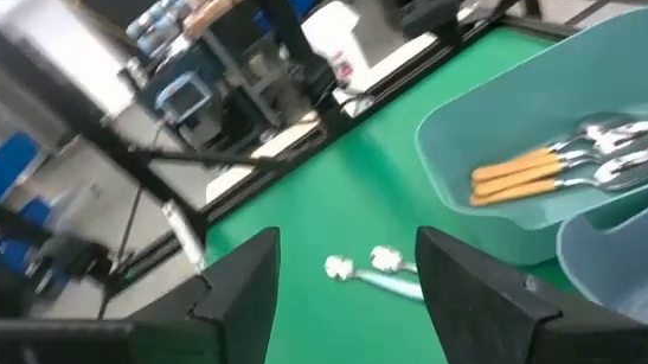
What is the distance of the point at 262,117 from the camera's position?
2.93 m

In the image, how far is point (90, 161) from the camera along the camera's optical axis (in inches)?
189.51

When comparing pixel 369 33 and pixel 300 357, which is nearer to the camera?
pixel 300 357

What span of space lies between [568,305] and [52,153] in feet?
18.44

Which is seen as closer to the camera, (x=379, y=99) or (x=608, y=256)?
(x=608, y=256)

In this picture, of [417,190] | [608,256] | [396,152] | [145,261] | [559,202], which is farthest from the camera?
[145,261]

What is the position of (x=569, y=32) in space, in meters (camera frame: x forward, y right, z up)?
(0.598, 0.379, 0.231)

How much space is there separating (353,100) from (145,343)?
2.511ft

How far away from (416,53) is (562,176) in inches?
17.64

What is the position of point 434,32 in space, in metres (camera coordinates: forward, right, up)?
(0.370, 0.106, 0.144)

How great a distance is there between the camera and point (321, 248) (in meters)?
0.58

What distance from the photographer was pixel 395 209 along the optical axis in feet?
1.82

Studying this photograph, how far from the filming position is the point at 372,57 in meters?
2.87

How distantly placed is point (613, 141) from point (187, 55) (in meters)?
2.52

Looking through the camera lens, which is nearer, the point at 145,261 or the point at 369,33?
the point at 145,261

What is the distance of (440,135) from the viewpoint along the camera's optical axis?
0.43 meters

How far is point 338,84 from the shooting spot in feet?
2.43

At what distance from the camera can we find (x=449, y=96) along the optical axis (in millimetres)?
670

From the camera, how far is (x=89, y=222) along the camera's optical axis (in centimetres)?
387.7

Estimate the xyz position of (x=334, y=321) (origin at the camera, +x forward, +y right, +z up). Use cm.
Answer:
(47.6, 1.3, -17.3)

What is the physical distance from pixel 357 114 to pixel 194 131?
2321 millimetres

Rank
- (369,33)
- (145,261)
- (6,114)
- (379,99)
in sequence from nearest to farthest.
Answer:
(379,99) → (145,261) → (369,33) → (6,114)

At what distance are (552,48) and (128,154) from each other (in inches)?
26.15
